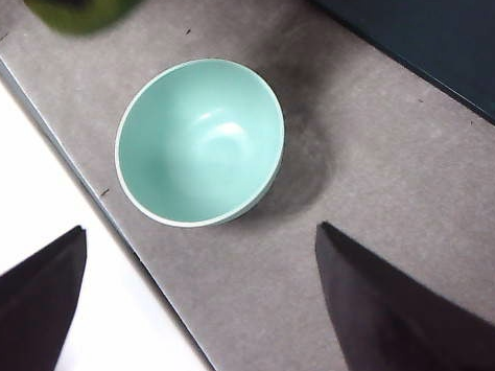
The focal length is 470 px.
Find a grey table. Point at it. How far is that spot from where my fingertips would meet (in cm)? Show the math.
Where the fingertips would meet: pixel (203, 239), depth ≈ 12.3 cm
Grey table: pixel (399, 159), depth ≈ 32.4 cm
Forward = object depth − fingertip depth = 32.4 − 12.3 = 20.1 cm
Right of the fingertips ≈ 13.6 cm
Down from the fingertips ≈ -0.7 cm
Straight-line distance = √(forward² + right² + down²) = √(20.1² + 13.6² + (-0.7)²) = 24.3 cm
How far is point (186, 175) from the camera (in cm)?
36.5
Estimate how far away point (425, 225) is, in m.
0.30
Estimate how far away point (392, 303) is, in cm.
8.2
